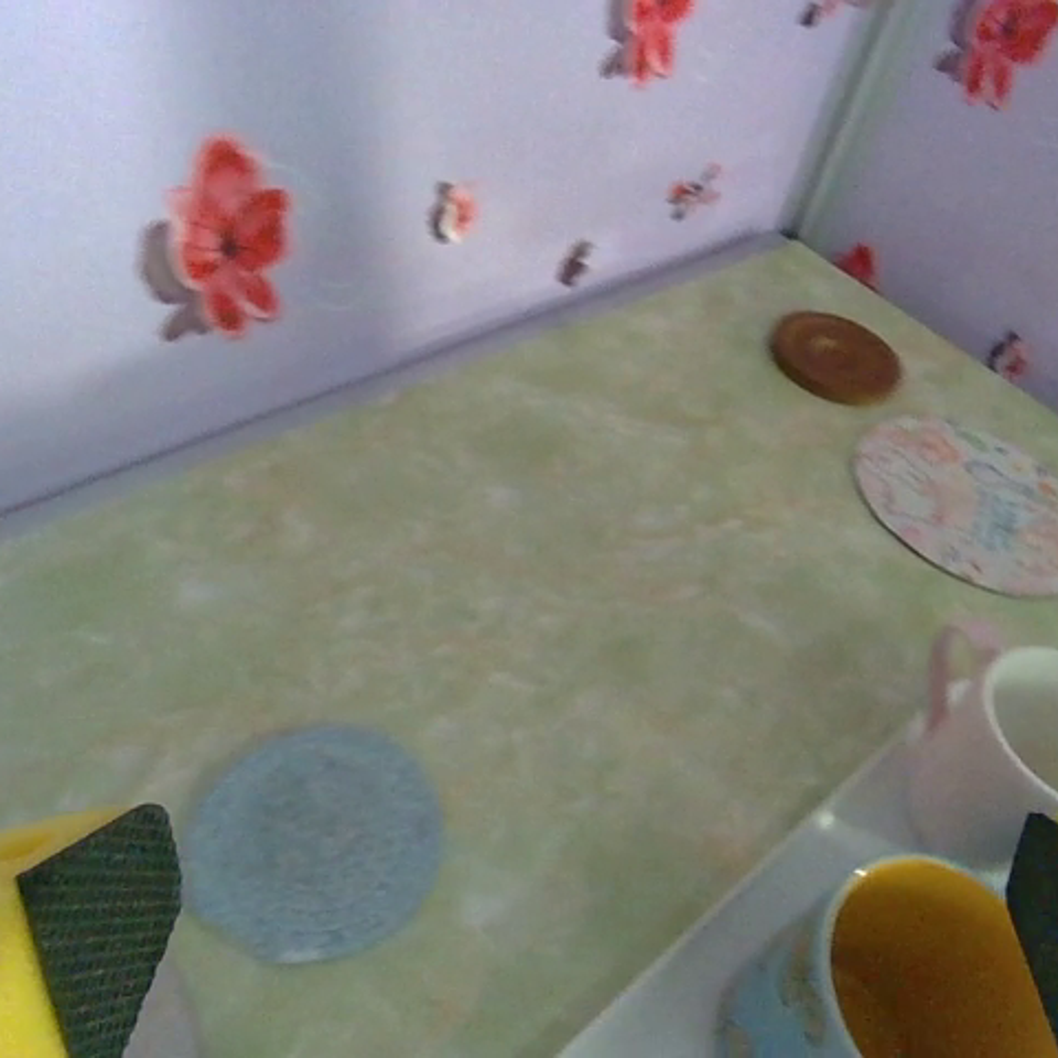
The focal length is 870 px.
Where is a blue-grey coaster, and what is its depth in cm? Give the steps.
Location: (311, 840)
Endpoints: (299, 728), (323, 960)
Span in pixels = √((323 − 299)² + (960 − 728)²) = 233 px
Real span ≈ 10.3 cm
Depth = focal length × real span ÷ span in pixels = 870 × 10.3 ÷ 233 = 38.5 cm
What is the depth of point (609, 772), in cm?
42.9
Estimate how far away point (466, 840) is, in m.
0.393
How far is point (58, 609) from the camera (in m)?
0.431
